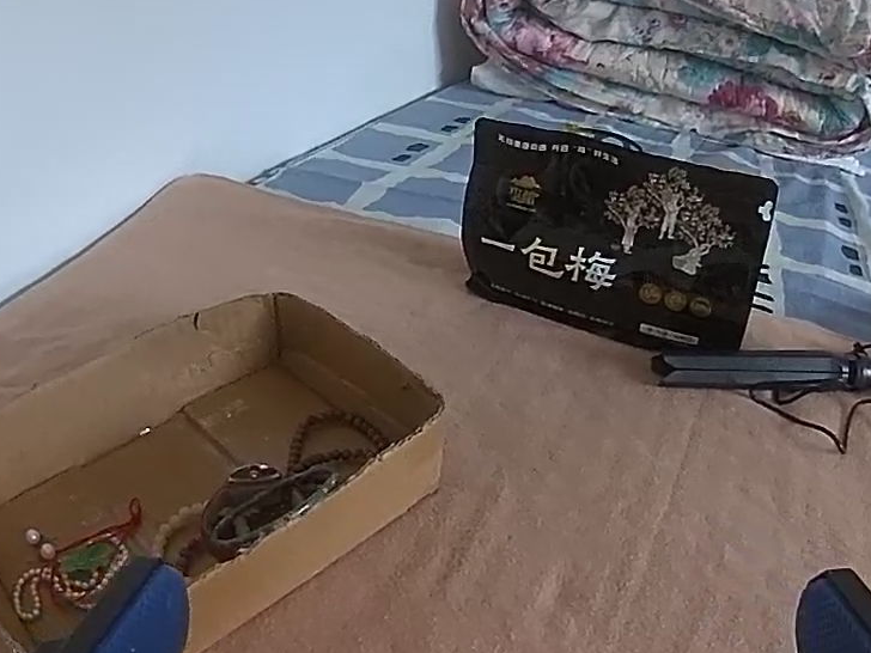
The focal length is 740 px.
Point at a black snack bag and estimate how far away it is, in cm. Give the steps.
Location: (596, 233)
Edges: (466, 198), (758, 276)
Size in pixels = sqrt((758 - 466)^2 + (276 - 198)^2) = 302 px
Real size ≈ 23.5 cm
Distance = focal length * real size / size in pixels = 740 * 23.5 / 302 = 57.6 cm
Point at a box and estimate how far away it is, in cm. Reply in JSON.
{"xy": [217, 389], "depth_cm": 46.9}
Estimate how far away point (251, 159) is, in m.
0.844
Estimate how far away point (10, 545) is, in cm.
33.9
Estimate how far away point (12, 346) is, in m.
0.492
